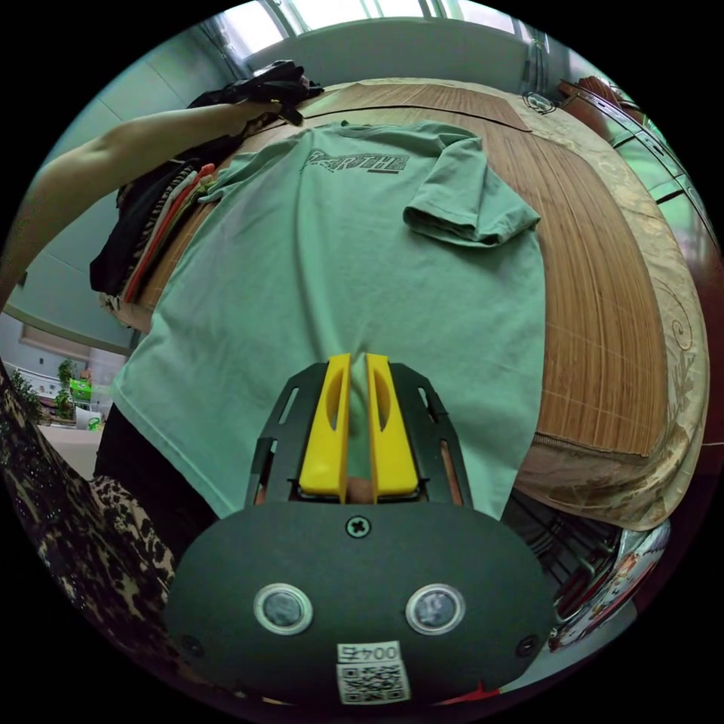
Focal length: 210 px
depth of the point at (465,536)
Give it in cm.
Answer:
4.1
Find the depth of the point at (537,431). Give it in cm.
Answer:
14.7
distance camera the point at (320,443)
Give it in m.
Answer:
0.072
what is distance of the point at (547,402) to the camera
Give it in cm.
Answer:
14.9
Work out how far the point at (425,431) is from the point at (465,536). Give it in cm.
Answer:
4.0
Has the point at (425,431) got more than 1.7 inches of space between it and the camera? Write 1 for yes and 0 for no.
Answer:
1
